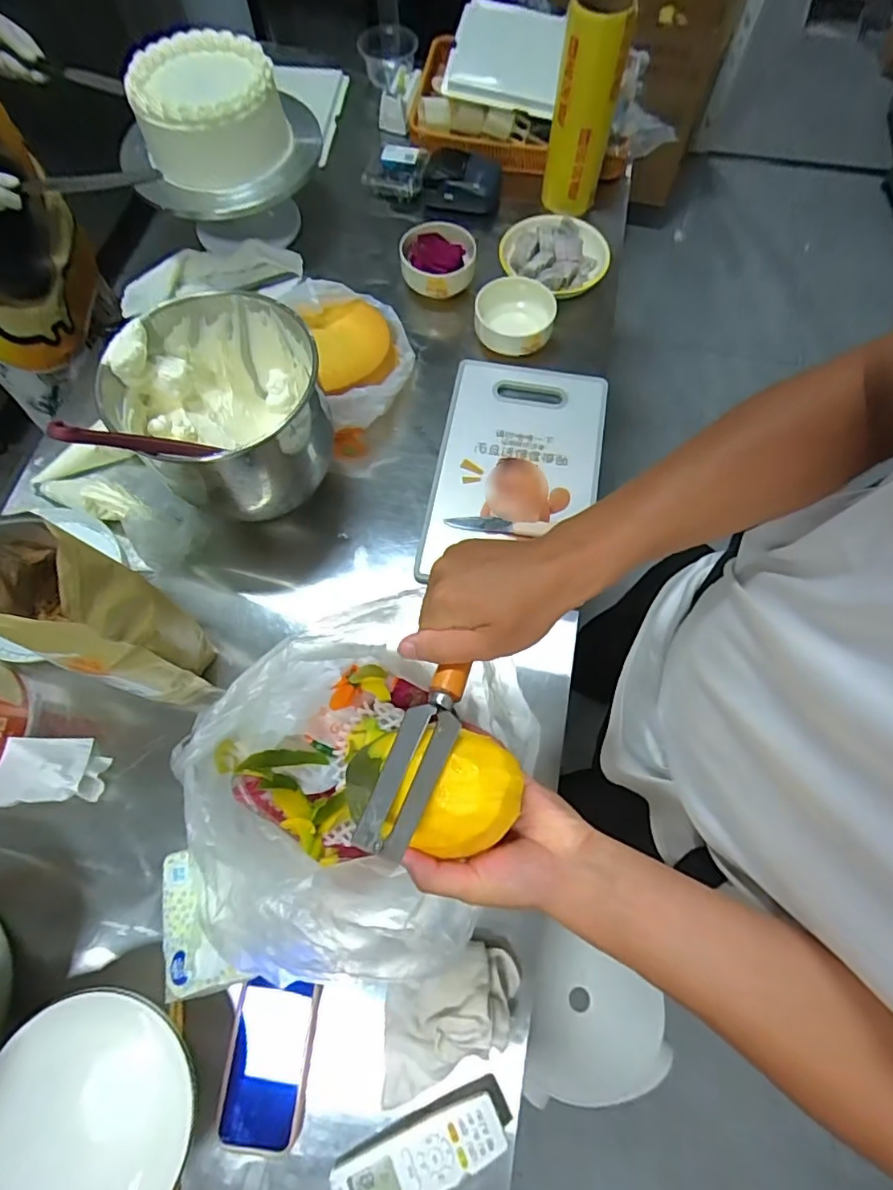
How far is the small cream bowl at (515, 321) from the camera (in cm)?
82.6
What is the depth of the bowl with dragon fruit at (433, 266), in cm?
86.5
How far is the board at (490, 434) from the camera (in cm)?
77.2
